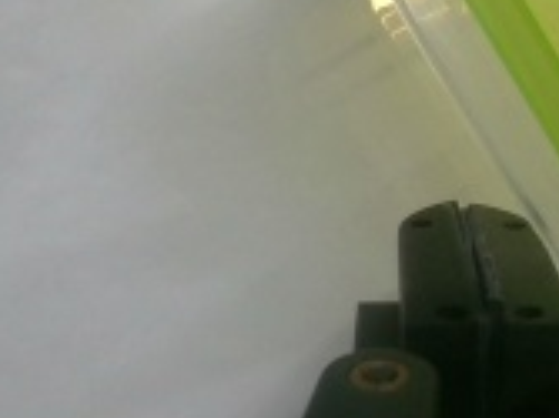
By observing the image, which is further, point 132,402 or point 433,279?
point 132,402

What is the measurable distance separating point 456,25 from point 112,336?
0.077 metres

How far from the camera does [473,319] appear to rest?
78mm

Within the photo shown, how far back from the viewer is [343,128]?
134mm

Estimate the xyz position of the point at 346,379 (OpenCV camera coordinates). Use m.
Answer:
(0.007, 0.017, 0.073)

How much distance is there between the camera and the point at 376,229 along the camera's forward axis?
5.19 inches

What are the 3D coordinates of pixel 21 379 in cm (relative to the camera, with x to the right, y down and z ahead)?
(-3.9, 2.7, 12.0)

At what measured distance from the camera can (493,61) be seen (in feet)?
0.417

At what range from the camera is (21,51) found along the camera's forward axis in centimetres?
13.0

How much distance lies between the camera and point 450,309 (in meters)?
0.081

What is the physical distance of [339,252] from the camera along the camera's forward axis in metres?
0.130

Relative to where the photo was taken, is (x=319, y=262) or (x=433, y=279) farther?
(x=319, y=262)

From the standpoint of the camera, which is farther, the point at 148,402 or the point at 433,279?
the point at 148,402

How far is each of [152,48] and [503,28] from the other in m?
0.060

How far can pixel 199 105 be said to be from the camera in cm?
13.2

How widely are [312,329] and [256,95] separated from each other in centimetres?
4.3

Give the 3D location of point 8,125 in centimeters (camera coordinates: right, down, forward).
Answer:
(-4.2, -1.3, 12.7)

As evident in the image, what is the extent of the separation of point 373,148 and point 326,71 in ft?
0.053

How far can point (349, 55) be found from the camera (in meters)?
0.138

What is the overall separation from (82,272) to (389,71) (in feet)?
0.211
